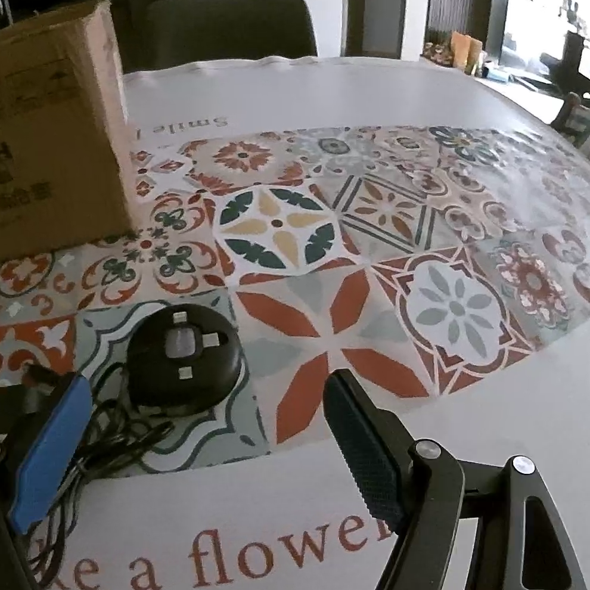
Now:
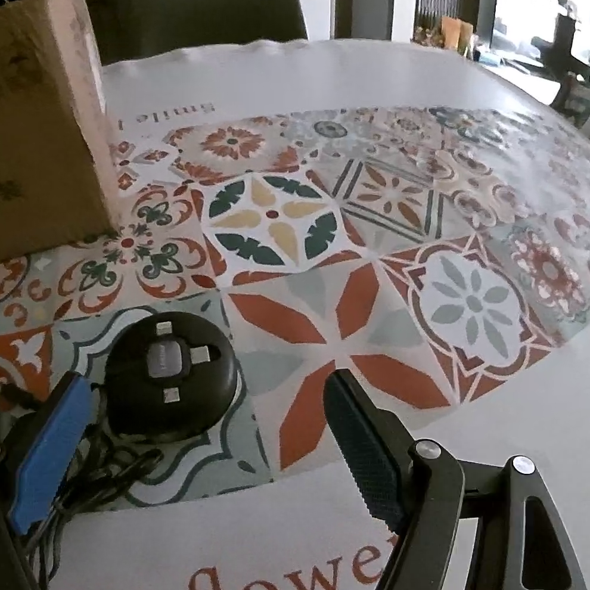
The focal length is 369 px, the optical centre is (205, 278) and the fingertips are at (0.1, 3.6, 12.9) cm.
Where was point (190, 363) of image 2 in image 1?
[202, 347]
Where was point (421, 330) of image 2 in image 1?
[406, 330]
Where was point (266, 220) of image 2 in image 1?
[271, 228]
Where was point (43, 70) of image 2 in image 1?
[80, 86]
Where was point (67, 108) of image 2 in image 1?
[99, 122]
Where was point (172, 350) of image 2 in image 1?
[187, 335]
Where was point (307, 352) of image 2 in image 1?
[303, 344]
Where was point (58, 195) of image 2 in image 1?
[85, 199]
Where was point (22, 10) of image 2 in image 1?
[63, 31]
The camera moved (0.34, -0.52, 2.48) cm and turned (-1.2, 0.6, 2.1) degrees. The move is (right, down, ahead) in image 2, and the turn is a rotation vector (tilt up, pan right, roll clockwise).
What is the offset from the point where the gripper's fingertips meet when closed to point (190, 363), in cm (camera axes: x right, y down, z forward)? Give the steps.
Match in image 1: (202, 347)
Lens distortion: small
Corrected for the turn = (202, 347) rotated by (1.2, -0.6, -2.1) degrees = (201, 339)
Parallax in y = 339 − 363 = -24 px
Pixels from centre = 339 − 278 = 61 px
Depth = (focal length × move down − pixels from centre × move ahead) / parallax = (369 × (-0.52) − 61 × 2.48) / (-24) = (-191.88 − 151.28) / (-24) = -343.16 / (-24) = 14.3 cm
Right of the camera = (x − centre x) × depth / focal length = (190 − 205) × 14.3 / 369 = -0.6 cm
Down from the camera = (y − centre y) × depth / focal length = (363 − 278) × 14.3 / 369 = 3.3 cm
From the fingertips = (right, down, depth) − fingertips = (-0.6, 3.3, 14.3) − (0.1, 3.6, 12.9) = (-0.7, -0.3, 1.4) cm
If I closed now, would that point be between the fingertips? maybe
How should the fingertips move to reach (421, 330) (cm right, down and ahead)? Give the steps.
Match in image 1: (406, 330)
Lens distortion: too large to triangulate
Depth by eye ≈ 15.9 cm
Right of the camera ≈ 10.7 cm
Down from the camera ≈ 2.6 cm
From the fingertips = (right, down, depth) − fingertips = (10.7, 2.6, 15.9) − (0.1, 3.6, 12.9) = (10.6, -1.0, 3.0) cm
If I closed now, would that point be between the fingertips? no
